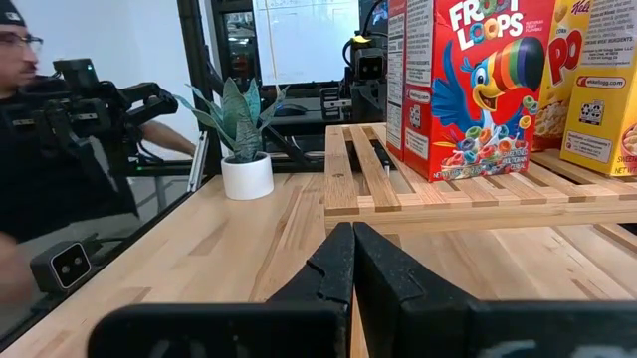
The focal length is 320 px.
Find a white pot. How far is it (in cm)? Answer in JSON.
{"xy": [249, 182], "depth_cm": 62.5}
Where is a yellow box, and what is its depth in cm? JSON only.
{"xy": [573, 28], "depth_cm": 22.3}
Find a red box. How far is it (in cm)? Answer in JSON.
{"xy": [474, 51], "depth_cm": 18.4}
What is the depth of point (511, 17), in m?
0.181
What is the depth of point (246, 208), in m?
0.598
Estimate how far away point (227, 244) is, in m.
0.481
